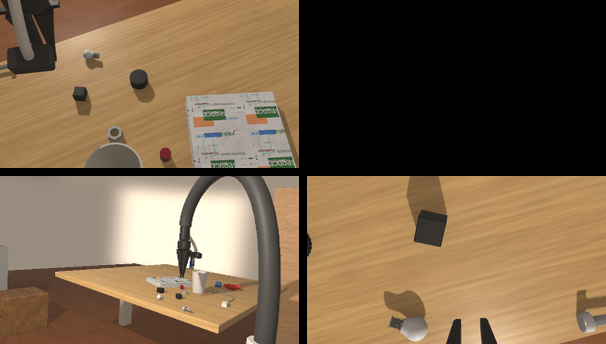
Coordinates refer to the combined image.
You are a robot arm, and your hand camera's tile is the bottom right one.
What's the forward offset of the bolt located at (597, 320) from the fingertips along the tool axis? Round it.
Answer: about 10 cm
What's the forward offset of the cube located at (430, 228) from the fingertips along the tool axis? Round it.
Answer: about 8 cm
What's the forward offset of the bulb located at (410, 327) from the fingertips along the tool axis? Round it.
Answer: about 8 cm
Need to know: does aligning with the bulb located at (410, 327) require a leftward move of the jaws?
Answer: yes
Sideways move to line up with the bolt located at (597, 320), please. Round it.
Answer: right: 13 cm
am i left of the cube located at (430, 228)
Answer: no
